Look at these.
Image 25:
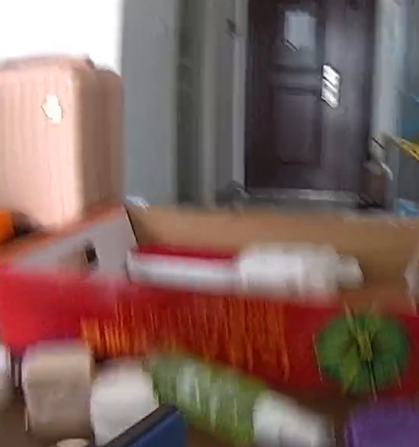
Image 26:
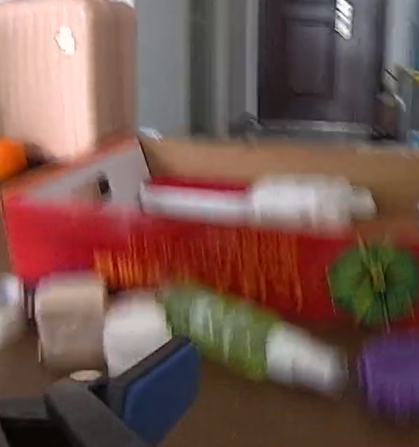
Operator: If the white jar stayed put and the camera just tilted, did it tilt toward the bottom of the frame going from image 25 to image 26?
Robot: Yes
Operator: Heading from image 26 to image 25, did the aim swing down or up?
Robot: Up
